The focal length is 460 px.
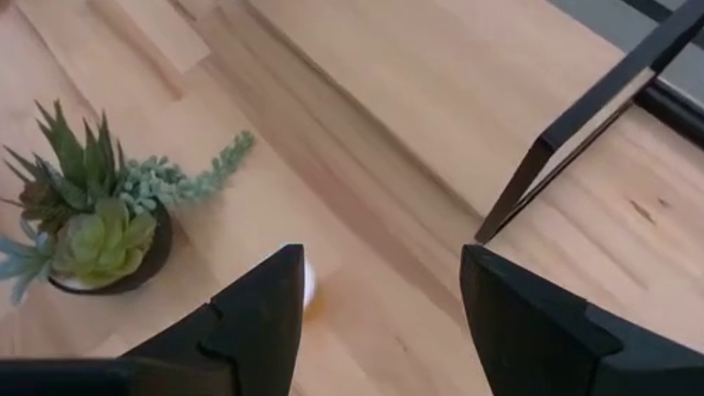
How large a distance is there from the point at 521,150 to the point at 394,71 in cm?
12.8

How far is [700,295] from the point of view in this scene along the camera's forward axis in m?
0.359

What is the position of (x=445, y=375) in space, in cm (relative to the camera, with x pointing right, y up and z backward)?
(7.2, -13.5, -35.4)

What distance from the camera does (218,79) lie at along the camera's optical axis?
1.548 feet

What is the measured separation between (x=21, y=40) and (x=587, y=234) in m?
0.635

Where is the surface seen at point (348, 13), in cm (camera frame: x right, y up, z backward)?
(-0.3, 17.6, -43.0)

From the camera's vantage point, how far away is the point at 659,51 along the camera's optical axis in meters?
0.234

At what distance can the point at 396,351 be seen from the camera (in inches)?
14.27

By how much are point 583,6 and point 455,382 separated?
147.7 cm

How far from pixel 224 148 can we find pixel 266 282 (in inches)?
14.43

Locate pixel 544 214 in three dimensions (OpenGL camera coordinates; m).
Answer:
(0.163, -0.014, -0.390)

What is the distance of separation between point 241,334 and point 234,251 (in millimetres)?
349

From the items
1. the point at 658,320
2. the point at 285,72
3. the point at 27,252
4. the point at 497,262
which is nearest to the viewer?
the point at 497,262

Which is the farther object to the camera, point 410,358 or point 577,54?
point 577,54

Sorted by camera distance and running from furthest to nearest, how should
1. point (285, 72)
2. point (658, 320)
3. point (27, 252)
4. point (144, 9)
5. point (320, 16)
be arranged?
point (144, 9) > point (285, 72) > point (320, 16) > point (658, 320) > point (27, 252)

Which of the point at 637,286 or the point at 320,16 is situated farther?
the point at 320,16

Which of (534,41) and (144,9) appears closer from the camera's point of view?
(534,41)

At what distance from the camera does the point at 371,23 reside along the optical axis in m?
0.423

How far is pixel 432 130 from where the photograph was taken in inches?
14.89

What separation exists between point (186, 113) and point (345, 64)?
0.173 m

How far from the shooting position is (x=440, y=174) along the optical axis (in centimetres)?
36.5

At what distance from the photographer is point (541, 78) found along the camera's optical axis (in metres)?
0.388

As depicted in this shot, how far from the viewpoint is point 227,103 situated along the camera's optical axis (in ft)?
1.507
